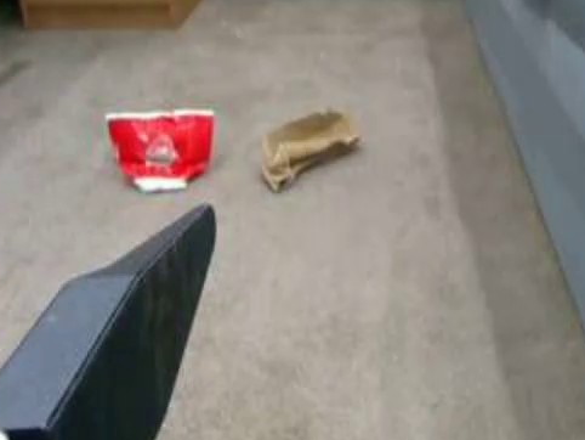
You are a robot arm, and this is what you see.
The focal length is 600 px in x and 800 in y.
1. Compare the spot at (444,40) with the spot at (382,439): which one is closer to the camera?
the spot at (382,439)
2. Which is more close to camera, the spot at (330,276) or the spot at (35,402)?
the spot at (35,402)
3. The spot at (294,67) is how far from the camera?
1402 mm
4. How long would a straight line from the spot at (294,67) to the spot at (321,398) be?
850 mm
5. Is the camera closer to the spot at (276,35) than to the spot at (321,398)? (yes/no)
no
